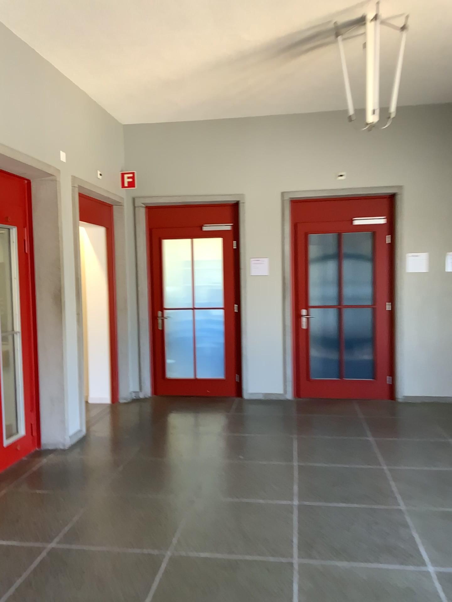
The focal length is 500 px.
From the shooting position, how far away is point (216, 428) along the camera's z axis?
15.9 feet

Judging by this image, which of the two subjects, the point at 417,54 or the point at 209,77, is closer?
the point at 417,54

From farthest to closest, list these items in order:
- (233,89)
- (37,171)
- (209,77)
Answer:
(233,89) > (209,77) > (37,171)

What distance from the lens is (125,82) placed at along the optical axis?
481cm

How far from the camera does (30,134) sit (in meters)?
3.93

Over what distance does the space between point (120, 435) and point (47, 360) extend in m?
0.99

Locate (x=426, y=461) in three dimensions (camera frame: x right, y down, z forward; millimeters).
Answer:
(1573, 1304, 3924)

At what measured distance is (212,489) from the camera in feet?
11.5

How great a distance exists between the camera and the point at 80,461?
4078mm

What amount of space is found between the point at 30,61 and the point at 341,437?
4.07 meters

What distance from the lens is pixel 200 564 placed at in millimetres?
2619

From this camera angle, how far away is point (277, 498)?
11.0 feet

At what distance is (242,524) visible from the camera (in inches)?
119

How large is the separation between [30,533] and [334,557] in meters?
1.73

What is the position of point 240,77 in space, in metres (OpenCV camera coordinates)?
(0.14, -2.02, 4.66)

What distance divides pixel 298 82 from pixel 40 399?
3778mm

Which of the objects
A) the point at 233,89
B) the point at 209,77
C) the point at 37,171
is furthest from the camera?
the point at 233,89

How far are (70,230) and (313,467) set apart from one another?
288 centimetres

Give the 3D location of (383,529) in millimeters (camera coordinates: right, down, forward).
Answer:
(925, 1369, 2924)

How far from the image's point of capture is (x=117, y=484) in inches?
142

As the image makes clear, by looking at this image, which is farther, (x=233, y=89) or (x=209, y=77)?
(x=233, y=89)

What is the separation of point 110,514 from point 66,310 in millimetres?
1928
